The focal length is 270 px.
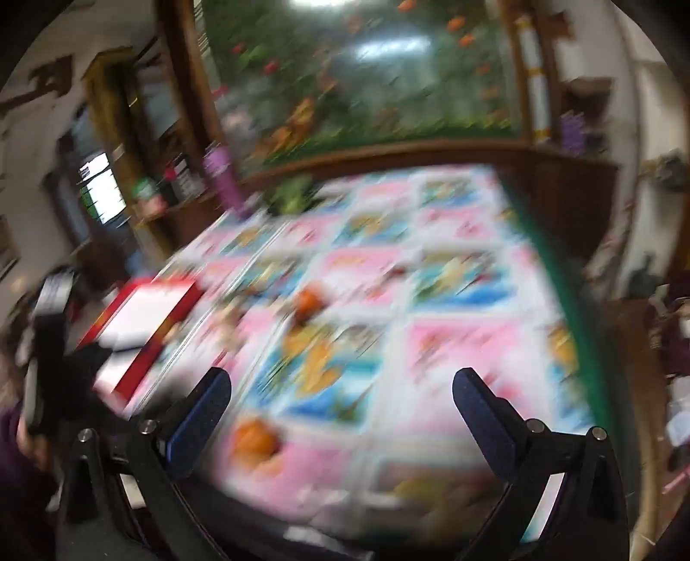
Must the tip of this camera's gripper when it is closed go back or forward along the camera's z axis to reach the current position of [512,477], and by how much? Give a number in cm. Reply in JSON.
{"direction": "back", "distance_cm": 8.0}

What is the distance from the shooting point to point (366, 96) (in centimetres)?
111.3

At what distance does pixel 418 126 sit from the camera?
3.761ft

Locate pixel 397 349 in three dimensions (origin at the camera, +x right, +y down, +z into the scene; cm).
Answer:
(5.3, 5.5, 24.6)

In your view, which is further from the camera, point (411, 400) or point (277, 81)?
point (277, 81)

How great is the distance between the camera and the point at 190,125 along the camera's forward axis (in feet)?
4.20

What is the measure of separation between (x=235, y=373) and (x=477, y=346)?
0.25 meters

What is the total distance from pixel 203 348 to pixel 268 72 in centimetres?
151.6

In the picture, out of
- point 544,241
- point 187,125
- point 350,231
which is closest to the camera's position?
point 544,241

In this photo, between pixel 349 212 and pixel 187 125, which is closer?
pixel 349 212

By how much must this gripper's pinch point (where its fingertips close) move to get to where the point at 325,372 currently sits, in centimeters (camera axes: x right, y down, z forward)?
(-1.7, 4.0, 11.5)

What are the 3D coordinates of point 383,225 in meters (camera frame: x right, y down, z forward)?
(0.072, -0.116, 0.449)

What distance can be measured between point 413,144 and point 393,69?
0.44 metres

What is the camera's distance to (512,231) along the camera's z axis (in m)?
0.35

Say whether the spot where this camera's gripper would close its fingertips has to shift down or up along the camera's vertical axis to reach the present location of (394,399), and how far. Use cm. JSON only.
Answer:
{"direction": "down", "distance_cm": 5.3}

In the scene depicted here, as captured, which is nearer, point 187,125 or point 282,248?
point 282,248

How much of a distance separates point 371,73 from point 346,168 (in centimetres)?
56.5

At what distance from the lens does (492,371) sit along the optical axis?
199 millimetres

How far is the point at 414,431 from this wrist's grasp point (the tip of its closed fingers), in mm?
102

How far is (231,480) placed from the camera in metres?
0.17

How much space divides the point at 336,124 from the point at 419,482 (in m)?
1.51

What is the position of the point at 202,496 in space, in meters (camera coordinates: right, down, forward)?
(-0.120, 0.175, 0.152)

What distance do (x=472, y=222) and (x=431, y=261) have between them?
5.54 inches

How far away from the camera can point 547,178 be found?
0.97m

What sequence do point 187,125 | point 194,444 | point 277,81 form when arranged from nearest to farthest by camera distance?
point 194,444
point 277,81
point 187,125

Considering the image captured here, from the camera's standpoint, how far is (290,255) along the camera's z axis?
0.44 m

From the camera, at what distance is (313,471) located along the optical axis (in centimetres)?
16.9
